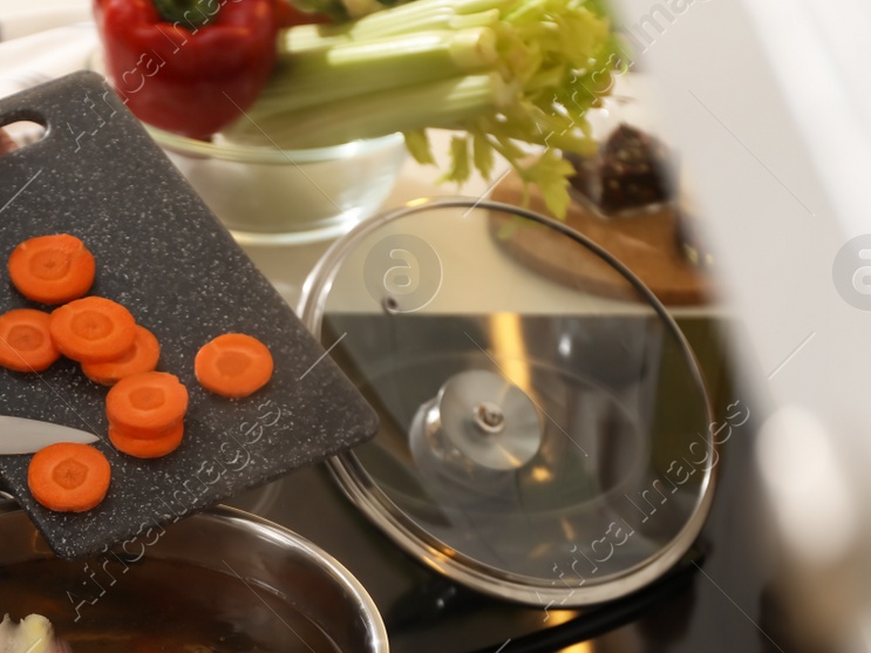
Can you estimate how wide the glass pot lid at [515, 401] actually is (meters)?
0.23 m
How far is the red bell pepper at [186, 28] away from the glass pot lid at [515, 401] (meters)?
0.30 m
